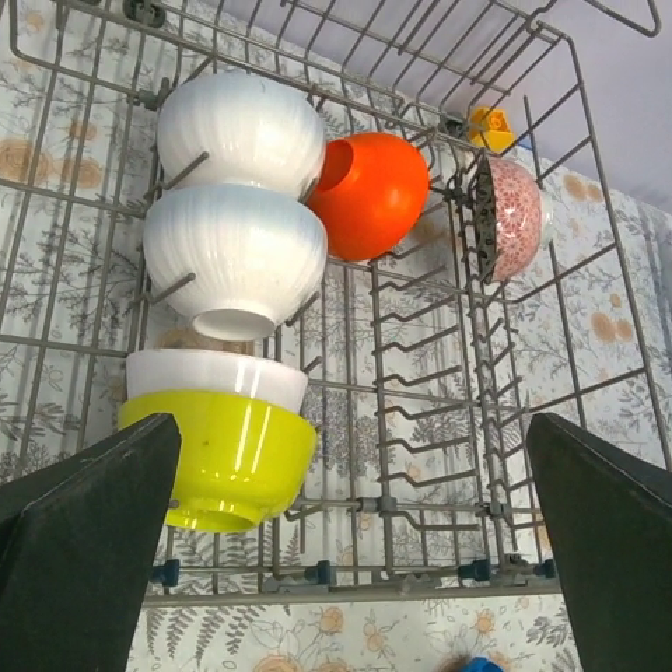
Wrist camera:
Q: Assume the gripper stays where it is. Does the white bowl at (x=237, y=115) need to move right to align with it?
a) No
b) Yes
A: b
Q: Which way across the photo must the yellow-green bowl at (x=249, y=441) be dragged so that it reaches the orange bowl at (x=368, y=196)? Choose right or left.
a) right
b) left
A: a
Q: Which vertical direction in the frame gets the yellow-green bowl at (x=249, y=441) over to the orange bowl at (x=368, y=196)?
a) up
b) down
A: a
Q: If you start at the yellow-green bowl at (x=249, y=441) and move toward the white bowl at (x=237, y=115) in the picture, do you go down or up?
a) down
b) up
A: b
